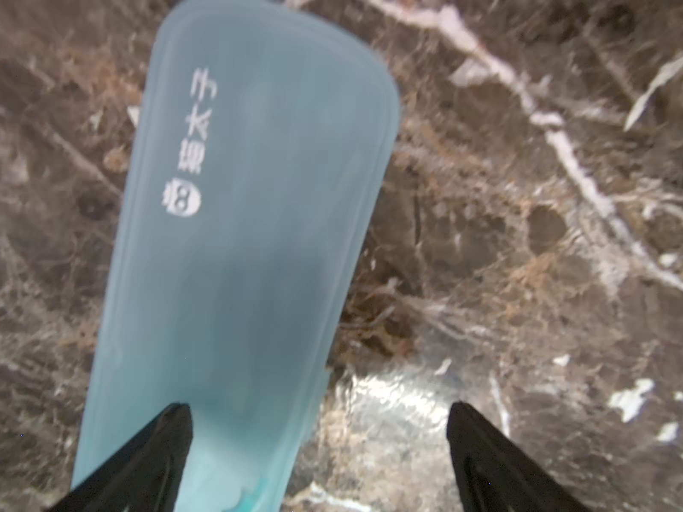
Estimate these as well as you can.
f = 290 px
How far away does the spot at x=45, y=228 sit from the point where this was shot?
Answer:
9.6 cm
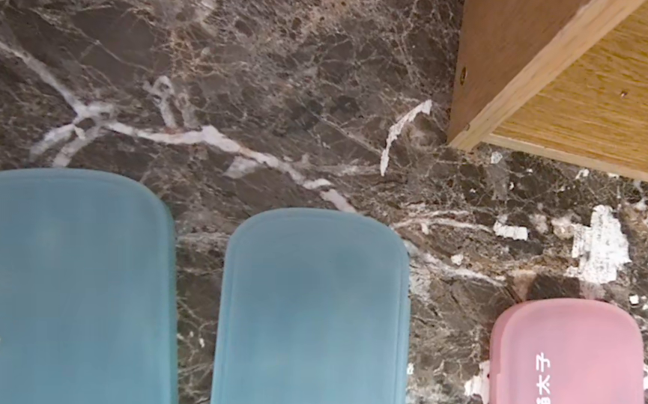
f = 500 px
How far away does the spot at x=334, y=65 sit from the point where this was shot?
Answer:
24.4 cm
